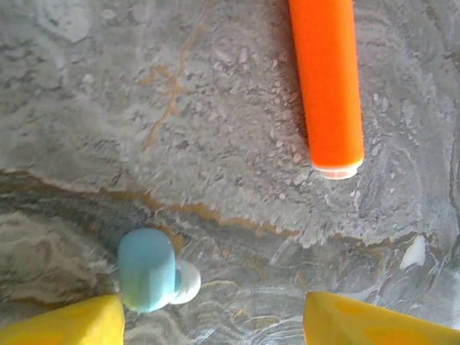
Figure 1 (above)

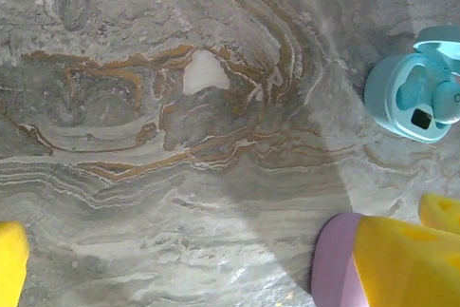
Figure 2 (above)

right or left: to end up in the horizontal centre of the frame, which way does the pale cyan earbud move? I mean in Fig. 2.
Left.

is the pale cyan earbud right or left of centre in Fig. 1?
Left.

